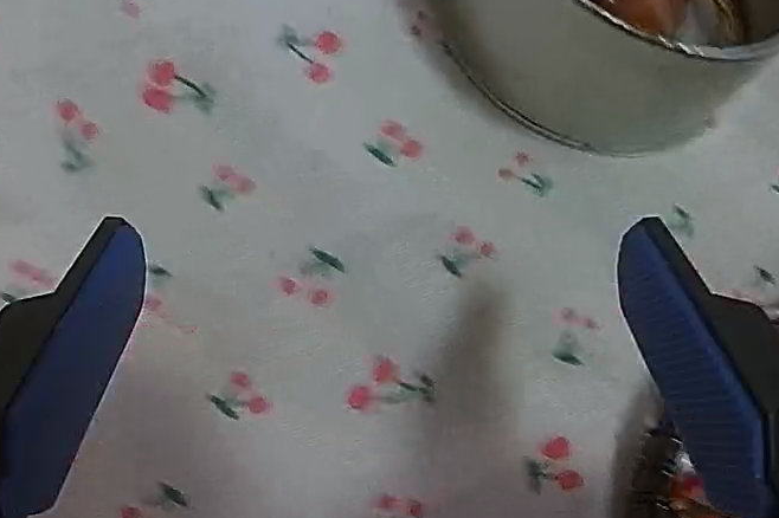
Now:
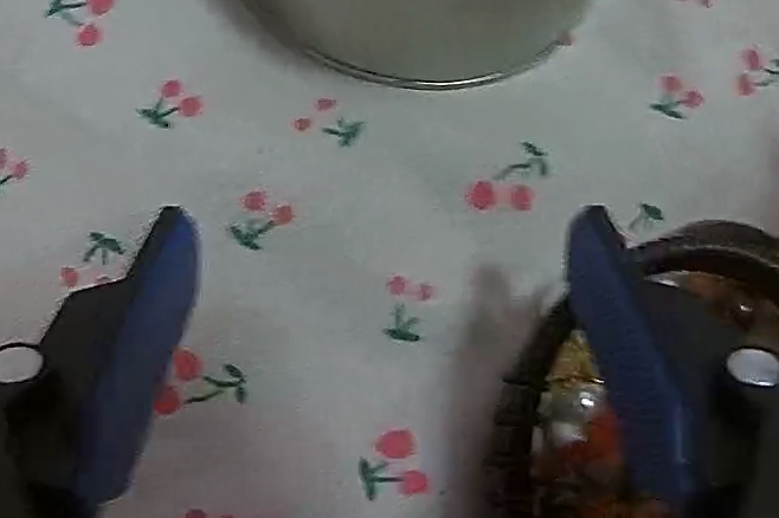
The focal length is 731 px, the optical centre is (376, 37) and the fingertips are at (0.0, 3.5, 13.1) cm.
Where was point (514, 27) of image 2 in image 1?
[677, 110]
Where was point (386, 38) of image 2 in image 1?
[575, 107]
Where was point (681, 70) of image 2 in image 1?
out of view
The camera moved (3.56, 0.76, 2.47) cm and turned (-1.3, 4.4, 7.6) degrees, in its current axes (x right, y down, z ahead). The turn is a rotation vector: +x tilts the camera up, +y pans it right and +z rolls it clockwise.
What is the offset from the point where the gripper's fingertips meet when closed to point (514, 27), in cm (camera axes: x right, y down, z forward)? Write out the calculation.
In image 1: (677, 110)
Lens distortion: too large to triangulate
Depth: about 14.3 cm
Right of the camera = (x - centre x) * depth / focal length = (514 - 376) * 14.3 / 731 = 2.7 cm
Down from the camera = (y - centre y) * depth / focal length = (27 - 37) * 14.3 / 731 = -0.2 cm
From the fingertips = (right, down, depth) - fingertips = (2.7, -0.2, 14.3) - (0.0, 3.5, 13.1) = (2.7, -3.7, 1.2) cm
Would the fingertips close on that exact spot? no
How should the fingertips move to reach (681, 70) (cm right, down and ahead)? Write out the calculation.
In image 1: out of view, so can't triangulate
Depth: about 16.5 cm
Right of the camera: about 7.3 cm
Down from the camera: about 0.8 cm
From the fingertips = (right, down, depth) - fingertips = (7.3, 0.8, 16.5) - (0.0, 3.5, 13.1) = (7.3, -2.7, 3.4) cm
Would the fingertips close on that exact spot? no
